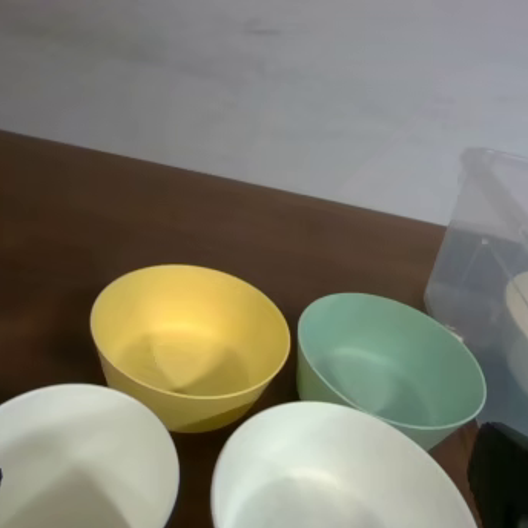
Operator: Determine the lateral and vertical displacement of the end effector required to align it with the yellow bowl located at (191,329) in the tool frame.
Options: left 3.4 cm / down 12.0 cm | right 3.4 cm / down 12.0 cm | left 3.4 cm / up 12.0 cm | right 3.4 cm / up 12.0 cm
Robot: left 3.4 cm / down 12.0 cm
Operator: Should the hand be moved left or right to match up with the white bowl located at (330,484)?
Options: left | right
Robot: right
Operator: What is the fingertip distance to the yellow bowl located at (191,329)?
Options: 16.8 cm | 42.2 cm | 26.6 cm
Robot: 26.6 cm
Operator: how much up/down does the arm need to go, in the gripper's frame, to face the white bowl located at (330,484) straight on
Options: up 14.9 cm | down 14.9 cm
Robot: down 14.9 cm
